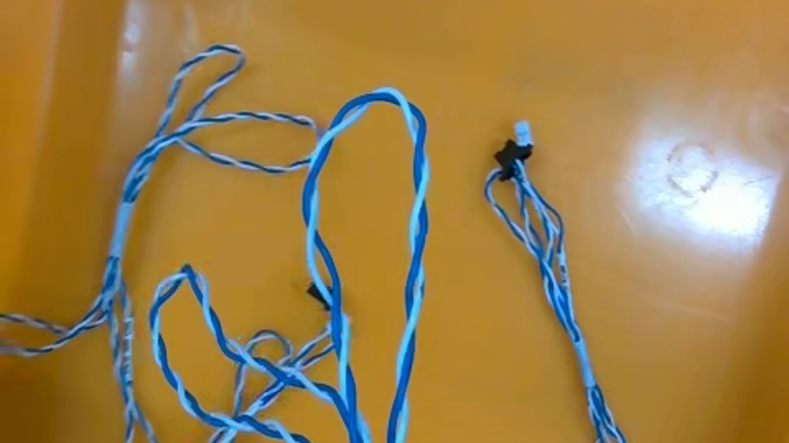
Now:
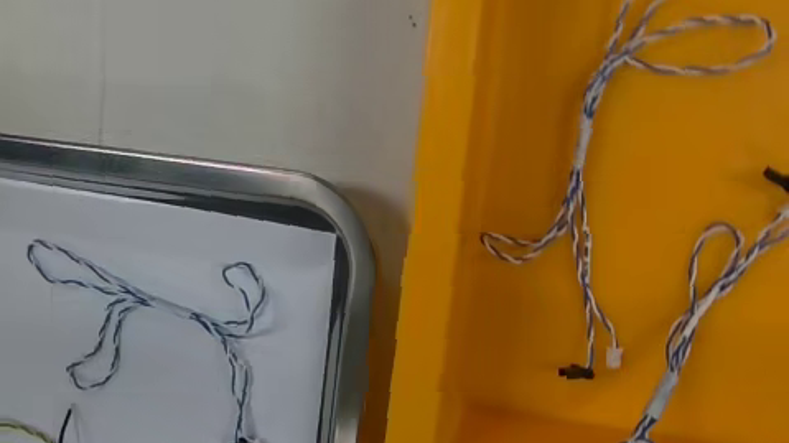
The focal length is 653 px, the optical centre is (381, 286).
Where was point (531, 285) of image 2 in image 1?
[65, 377]
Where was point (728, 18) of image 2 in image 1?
[282, 117]
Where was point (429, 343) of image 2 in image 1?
out of view
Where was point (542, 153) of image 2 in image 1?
[83, 231]
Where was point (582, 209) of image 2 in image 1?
[123, 299]
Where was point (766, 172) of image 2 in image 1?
[311, 287]
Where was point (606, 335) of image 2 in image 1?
[145, 438]
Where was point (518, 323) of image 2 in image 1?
[49, 419]
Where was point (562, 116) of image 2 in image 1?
[107, 192]
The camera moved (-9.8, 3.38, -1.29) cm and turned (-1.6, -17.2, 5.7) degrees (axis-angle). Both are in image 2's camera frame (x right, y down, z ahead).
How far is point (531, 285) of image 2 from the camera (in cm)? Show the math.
In image 1: (65, 377)
Lens distortion: small
Without the rotation = (65, 377) rotated by (1.6, 17.2, -5.7) degrees = (291, 370)
Shift in x = 291 - 531 = -240 px
Pixels from centre = 291 - 381 = -90 px
Depth = (focal length * move right - pixels from centre * move ahead) / shift = (653 * (-9.8) - (-90) * (-1.29)) / (-240) = (-6399.4 - 116.1) / (-240) = -6515.5 / (-240) = 27.1 cm
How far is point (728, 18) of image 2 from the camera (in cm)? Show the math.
In image 1: (282, 117)
Lens distortion: small
Without the rotation = (282, 117) rotated by (1.6, 17.2, -5.7) degrees = (462, 99)
Shift in x = 462 - 728 = -266 px
Pixels from centre = 462 - 381 = 81 px
Depth = (focal length * move right - pixels from centre * move ahead) / shift = (653 * (-9.8) - 81 * (-1.29)) / (-266) = (-6399.4 - (-104.49)) / (-266) = -6294.91 / (-266) = 23.7 cm
